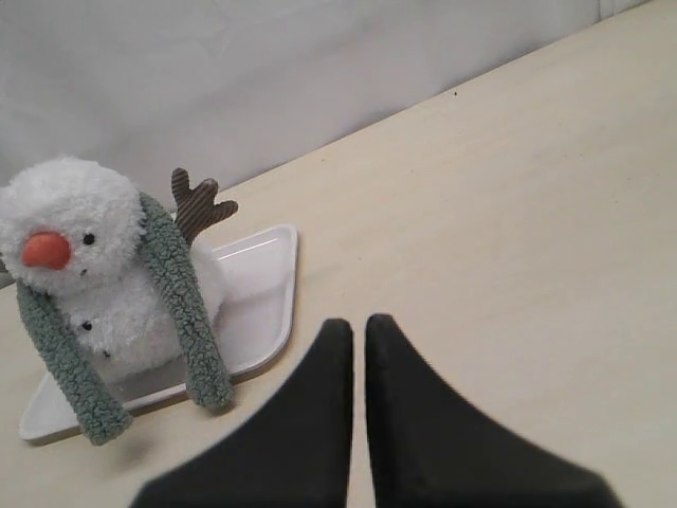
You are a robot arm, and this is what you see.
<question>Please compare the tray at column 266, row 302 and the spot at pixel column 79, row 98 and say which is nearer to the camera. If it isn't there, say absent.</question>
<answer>It looks like the tray at column 266, row 302 is nearer.</answer>
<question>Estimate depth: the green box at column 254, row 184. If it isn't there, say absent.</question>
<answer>absent</answer>
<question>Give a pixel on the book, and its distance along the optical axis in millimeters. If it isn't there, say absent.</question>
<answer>absent</answer>
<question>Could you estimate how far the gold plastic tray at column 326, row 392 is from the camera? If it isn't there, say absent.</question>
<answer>absent</answer>
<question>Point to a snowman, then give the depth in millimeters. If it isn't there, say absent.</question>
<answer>column 69, row 202, 362mm</answer>
